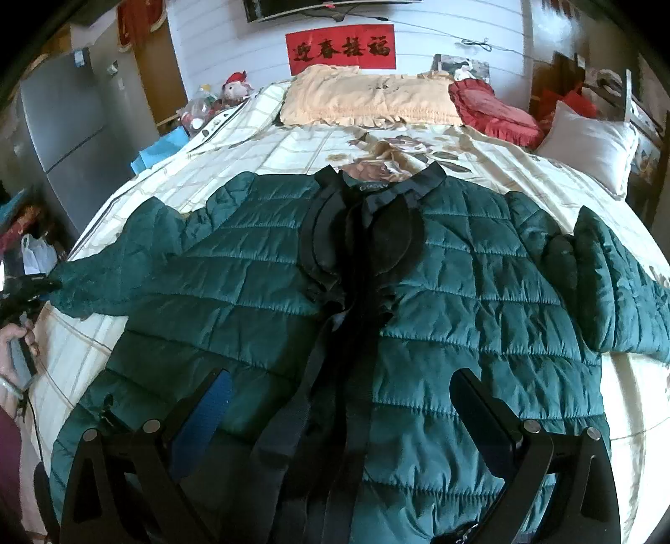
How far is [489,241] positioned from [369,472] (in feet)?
0.710

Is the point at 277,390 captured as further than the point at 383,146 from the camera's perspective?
No

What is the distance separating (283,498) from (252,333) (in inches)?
4.39

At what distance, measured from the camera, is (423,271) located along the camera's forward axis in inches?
7.94

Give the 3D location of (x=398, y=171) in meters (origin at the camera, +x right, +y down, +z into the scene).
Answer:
(0.095, -0.194, 0.362)

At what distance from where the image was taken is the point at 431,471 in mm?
106

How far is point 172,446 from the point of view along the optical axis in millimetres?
55

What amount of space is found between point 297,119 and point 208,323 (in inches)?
34.02

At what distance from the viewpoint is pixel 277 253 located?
227 millimetres

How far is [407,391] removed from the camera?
0.454 ft

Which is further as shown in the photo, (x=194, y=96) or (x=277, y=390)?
(x=194, y=96)

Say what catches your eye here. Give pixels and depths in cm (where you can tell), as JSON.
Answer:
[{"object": "dark green quilted jacket", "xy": [260, 289], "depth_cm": 20.1}, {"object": "grey fridge", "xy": [63, 130]}]

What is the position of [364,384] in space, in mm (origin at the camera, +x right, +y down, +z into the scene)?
(16, 52, 144)

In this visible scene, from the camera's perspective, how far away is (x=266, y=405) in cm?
13.9

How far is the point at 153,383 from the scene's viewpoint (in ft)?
0.500

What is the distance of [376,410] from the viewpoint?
13.4 cm

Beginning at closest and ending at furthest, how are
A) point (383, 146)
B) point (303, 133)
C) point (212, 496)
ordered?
point (212, 496)
point (383, 146)
point (303, 133)

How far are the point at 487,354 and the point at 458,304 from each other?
0.045 meters
